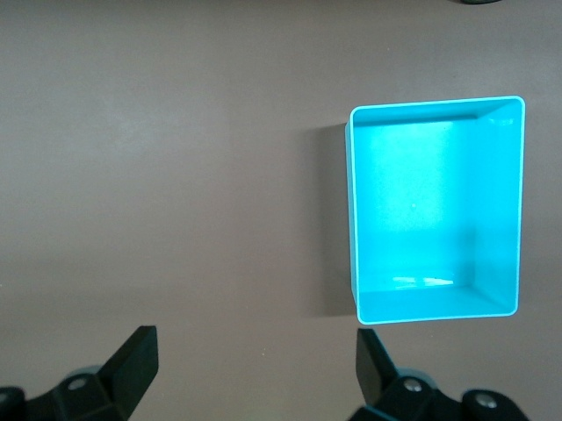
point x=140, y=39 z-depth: 55.1 cm
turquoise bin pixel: x=435, y=106
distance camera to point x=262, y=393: 64.2 cm
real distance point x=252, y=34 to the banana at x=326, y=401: No banana in view
